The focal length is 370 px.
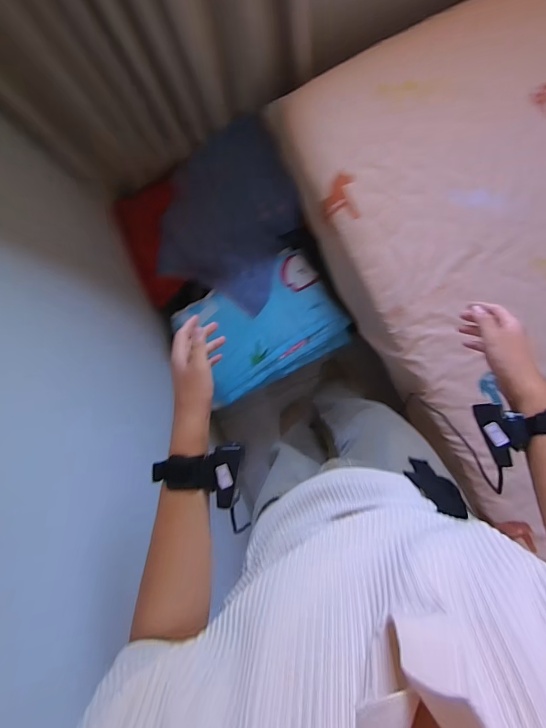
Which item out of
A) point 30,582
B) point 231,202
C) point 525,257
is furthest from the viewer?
point 231,202

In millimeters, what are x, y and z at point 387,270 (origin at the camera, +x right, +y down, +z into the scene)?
(289, -244, 948)

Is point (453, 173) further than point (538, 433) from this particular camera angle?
Yes

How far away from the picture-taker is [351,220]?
954mm

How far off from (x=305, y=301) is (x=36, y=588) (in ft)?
3.123

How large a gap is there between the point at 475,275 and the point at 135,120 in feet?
3.294

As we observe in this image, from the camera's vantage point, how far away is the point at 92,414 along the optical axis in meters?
0.540

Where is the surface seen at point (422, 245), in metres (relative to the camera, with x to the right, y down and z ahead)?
(0.377, -0.306, 0.940)

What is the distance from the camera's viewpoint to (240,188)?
1.122 meters

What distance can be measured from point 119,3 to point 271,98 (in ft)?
1.687

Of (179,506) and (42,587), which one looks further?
(42,587)

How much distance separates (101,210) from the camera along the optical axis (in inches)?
44.44

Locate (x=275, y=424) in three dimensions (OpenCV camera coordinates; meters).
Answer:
(0.006, 0.229, 1.520)

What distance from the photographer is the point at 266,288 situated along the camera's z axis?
3.905ft

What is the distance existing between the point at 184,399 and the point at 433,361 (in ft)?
2.250

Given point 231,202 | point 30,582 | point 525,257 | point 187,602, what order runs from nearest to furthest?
1. point 187,602
2. point 30,582
3. point 525,257
4. point 231,202

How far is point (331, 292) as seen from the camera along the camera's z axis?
1.230 meters

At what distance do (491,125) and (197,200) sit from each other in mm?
845

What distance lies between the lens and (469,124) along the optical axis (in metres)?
0.921

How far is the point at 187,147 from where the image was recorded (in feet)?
3.749

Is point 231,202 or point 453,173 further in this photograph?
point 231,202

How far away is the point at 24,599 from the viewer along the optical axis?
46.5cm

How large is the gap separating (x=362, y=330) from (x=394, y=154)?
1.593 feet
